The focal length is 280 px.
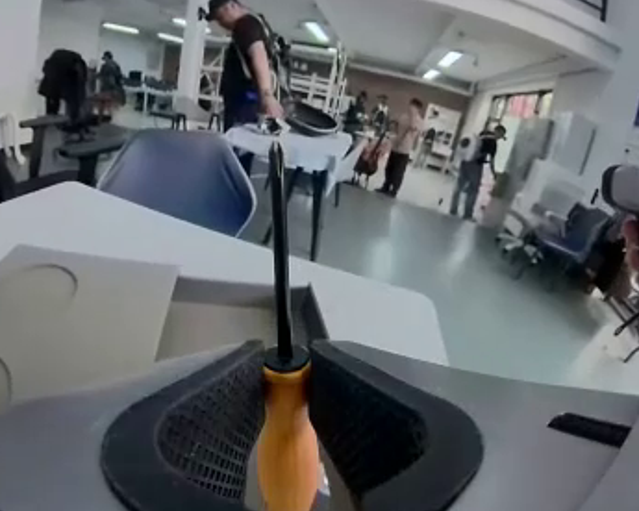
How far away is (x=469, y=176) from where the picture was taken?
408.0cm

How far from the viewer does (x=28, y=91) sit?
62.65 inches

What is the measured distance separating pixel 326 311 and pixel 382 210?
3066 millimetres

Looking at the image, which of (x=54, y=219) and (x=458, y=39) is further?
(x=458, y=39)

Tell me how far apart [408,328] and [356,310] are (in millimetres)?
66

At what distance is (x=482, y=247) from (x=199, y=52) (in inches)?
166.08

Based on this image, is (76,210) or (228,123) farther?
(228,123)

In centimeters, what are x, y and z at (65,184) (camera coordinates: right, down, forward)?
(-50.1, -12.5, 41.1)

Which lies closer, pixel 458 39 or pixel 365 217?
pixel 365 217

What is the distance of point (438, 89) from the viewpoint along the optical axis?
4.534 m

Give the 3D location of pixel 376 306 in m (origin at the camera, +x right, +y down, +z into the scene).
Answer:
(0.073, 0.065, 0.362)

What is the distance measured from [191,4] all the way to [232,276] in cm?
411.1

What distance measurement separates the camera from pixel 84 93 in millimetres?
1773

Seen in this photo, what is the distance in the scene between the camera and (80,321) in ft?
0.563

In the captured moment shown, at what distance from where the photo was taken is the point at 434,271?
231.8 centimetres

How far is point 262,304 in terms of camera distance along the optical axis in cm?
29.4

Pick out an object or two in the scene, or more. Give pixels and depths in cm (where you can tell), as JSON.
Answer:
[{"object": "screwdriver", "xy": [286, 448]}, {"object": "container", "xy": [219, 324], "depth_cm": 26.4}]

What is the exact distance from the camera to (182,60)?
281.7 centimetres
